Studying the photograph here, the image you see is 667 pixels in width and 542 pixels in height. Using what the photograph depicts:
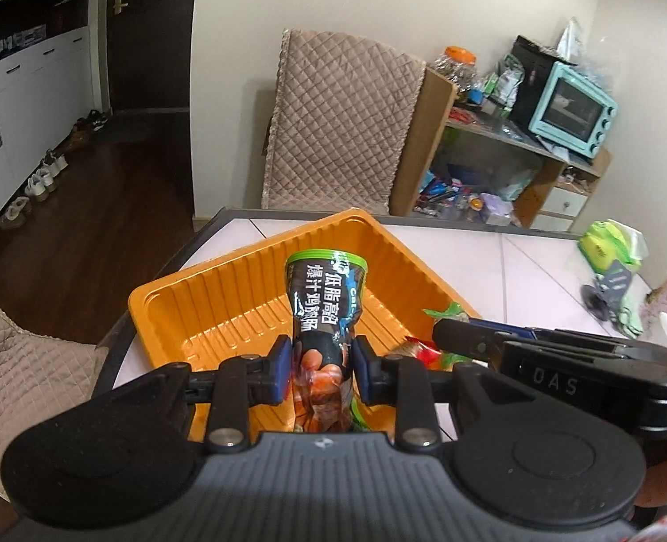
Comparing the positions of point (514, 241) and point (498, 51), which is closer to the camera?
point (514, 241)

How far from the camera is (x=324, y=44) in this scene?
768 millimetres

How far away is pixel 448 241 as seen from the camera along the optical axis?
0.497 meters

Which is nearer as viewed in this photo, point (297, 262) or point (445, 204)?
point (297, 262)

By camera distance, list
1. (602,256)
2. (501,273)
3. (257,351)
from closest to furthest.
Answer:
(257,351), (501,273), (602,256)

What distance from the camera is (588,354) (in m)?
0.099

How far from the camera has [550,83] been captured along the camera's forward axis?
80.8cm

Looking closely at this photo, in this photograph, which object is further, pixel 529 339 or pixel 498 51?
pixel 498 51

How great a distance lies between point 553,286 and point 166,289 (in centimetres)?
57.3

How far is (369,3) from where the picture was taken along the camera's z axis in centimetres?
83.6

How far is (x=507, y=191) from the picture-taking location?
1.190 metres

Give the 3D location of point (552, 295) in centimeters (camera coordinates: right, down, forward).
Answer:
(36.9, 4.4, 46.5)

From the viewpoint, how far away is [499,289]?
0.445 m

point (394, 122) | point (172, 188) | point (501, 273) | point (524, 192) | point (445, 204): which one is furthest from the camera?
point (172, 188)

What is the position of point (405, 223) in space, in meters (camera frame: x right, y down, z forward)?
(0.114, -0.074, 0.506)

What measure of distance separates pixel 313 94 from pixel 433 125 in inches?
14.09

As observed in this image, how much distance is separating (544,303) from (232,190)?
125.4 cm

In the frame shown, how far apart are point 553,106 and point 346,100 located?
30.32 inches

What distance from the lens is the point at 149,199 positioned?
5.007ft

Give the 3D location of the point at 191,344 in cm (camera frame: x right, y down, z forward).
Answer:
(-13.7, 7.2, 29.4)

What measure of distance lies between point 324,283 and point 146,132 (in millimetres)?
2551

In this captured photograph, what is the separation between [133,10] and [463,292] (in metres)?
2.926

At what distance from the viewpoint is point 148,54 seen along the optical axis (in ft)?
6.219
